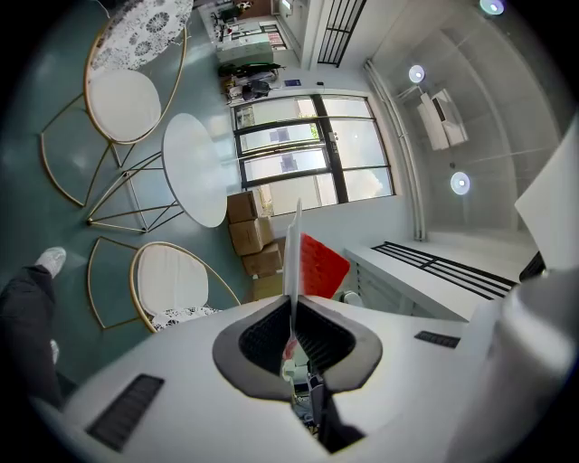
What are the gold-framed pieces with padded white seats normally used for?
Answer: Sitting
Give the 3D distance separating the table at x=194, y=167 and the point at x=373, y=226. No need to be exact. Tell me briefly.
Answer: Straight line: 3.8 m.
So how far is the point at x=351, y=250 from the point at x=407, y=233? No need to be exact. Tell me briefly.
Answer: About 2.1 m apart.
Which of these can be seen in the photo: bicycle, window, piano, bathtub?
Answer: Window
the table at x=194, y=167 further than 0.22 m from cam
(yes/no)
Answer: Yes.
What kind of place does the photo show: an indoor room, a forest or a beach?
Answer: An indoor room
